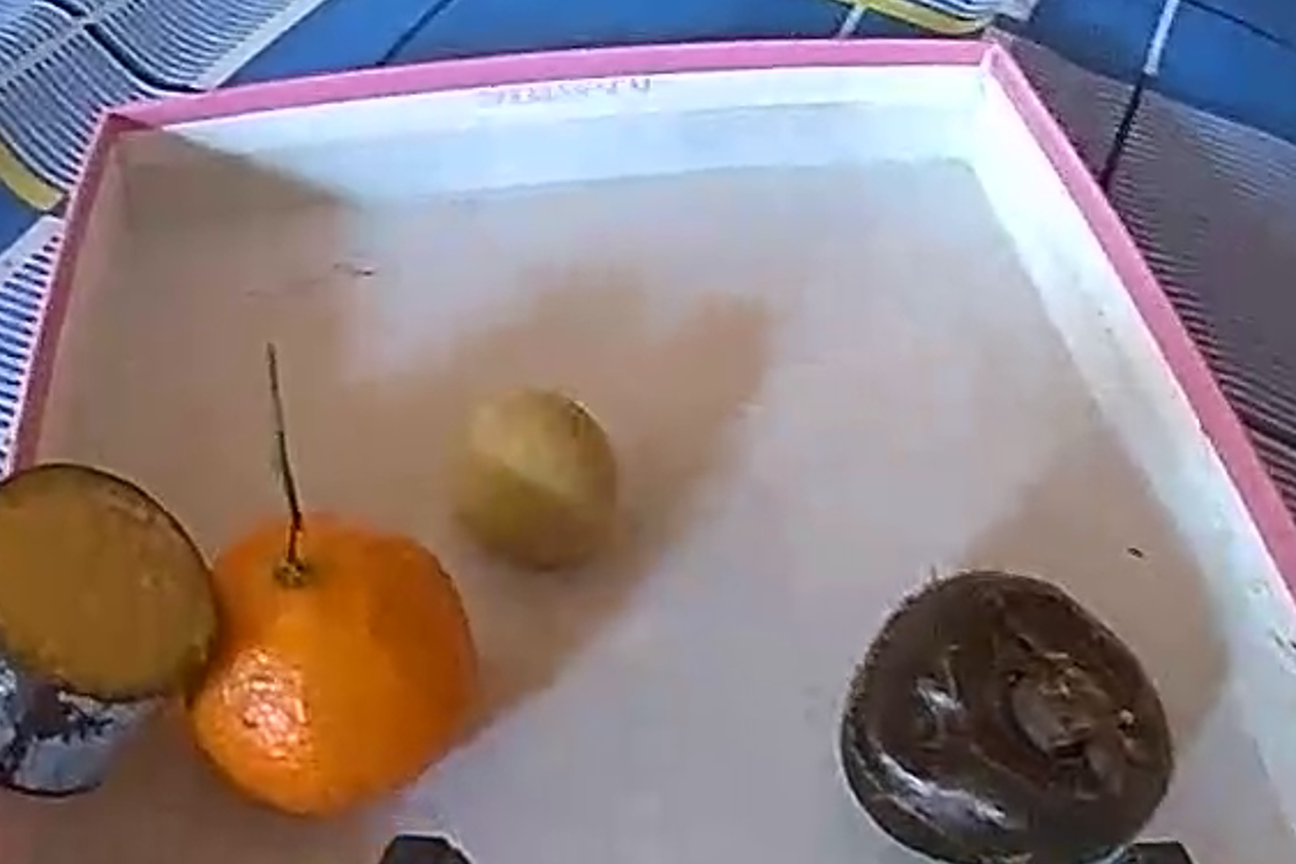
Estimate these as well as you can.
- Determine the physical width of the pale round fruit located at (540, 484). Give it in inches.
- Around 1.0 inches, I'd say.
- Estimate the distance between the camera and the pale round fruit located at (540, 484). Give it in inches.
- 8.4 inches or so.
